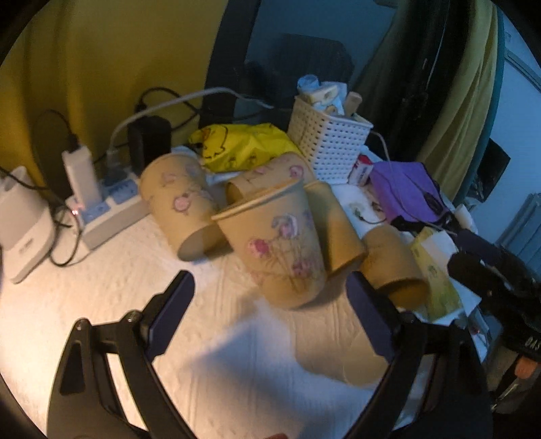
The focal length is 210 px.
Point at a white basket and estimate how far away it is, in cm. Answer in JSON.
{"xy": [331, 142], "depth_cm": 25.9}
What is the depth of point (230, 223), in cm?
13.4
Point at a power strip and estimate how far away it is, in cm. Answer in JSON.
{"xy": [122, 208], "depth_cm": 17.8}
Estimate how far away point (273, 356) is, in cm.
14.1
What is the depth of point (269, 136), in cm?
26.9
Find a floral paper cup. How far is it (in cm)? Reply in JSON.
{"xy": [269, 227], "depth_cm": 13.0}
